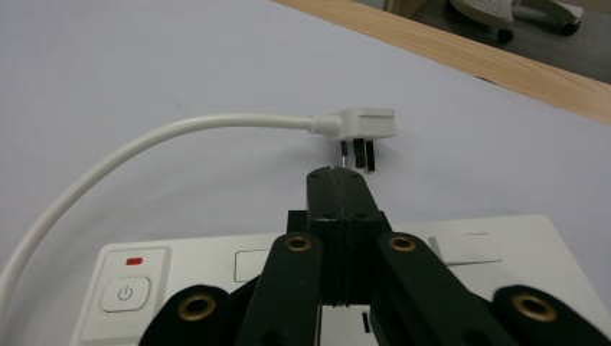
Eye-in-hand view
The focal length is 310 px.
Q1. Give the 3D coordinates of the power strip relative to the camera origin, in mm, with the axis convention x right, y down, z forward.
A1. [87, 35, 140]

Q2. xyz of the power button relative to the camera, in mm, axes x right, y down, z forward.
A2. [-73, 49, 127]

